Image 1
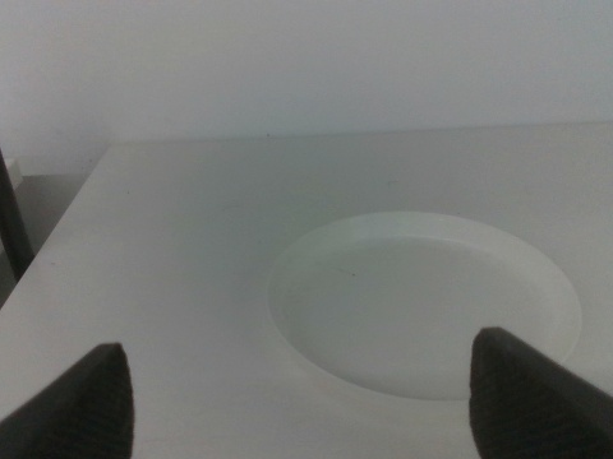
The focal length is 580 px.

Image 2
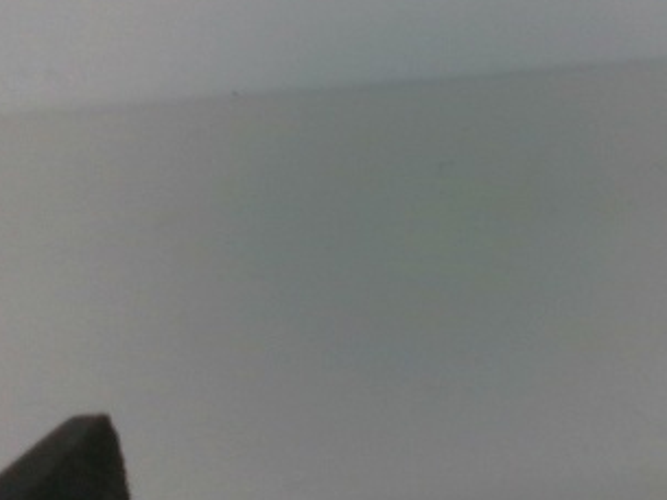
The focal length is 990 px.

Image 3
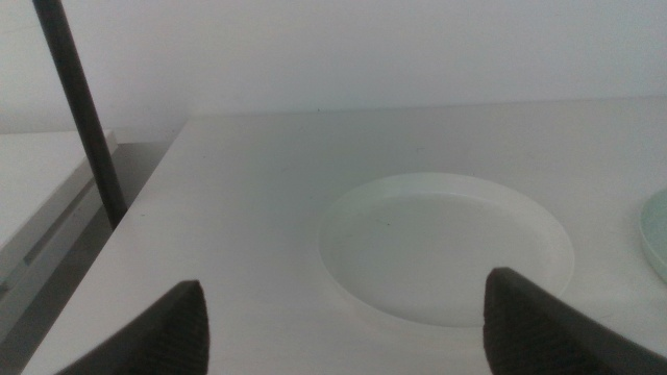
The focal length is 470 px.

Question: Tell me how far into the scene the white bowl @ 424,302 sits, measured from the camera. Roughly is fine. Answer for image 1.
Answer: It's roughly 38 cm from the lens.

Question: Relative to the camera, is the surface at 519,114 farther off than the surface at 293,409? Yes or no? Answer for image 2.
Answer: yes

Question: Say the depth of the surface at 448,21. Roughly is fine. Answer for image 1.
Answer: Maybe 57 cm.

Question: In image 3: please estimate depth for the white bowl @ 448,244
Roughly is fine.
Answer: The depth is 38 cm.

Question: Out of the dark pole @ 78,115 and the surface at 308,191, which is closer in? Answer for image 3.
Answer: I'd say the dark pole @ 78,115.

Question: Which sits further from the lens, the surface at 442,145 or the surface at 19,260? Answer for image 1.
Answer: The surface at 442,145 lies farther out.

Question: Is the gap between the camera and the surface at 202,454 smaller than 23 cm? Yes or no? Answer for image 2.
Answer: no

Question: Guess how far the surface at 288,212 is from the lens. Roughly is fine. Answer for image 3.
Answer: About 44 cm.

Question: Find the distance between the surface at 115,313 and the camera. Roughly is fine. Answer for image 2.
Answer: That's 45 cm.

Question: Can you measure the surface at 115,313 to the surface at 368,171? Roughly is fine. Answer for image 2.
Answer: Approximately 17 cm.

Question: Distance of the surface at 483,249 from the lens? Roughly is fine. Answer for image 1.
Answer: The depth is 43 cm.

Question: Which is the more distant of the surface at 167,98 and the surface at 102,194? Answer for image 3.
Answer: The surface at 167,98 sits farther back.

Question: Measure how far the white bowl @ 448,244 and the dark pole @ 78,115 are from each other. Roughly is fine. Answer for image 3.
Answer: Best guess: 32 cm.

